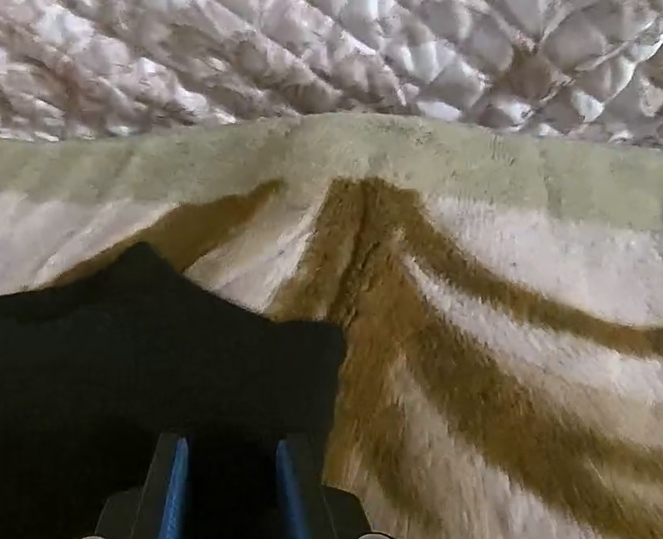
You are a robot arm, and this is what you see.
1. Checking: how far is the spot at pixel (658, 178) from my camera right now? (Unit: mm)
221
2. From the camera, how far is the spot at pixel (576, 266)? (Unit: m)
0.189
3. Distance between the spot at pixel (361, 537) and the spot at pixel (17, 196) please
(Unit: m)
0.312
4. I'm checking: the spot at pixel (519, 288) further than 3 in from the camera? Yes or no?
Yes.
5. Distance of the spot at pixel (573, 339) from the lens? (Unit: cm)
16.6
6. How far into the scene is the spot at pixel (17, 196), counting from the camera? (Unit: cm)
28.8
